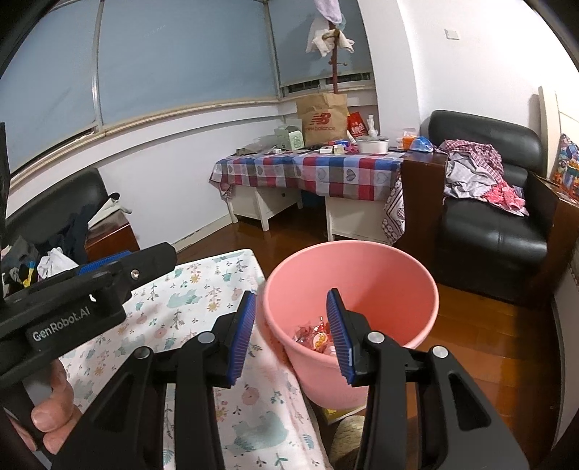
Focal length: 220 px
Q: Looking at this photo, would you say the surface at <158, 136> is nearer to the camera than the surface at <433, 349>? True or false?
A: false
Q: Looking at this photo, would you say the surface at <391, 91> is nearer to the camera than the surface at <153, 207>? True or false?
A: true
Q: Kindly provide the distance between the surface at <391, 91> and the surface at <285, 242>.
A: ~1.24 m
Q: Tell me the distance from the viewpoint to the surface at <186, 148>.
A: ~1.35 m
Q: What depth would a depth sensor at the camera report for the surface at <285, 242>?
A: ~1.44 m
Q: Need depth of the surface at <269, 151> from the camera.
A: ~1.43 m
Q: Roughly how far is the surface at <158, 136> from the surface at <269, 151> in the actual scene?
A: ~0.76 m
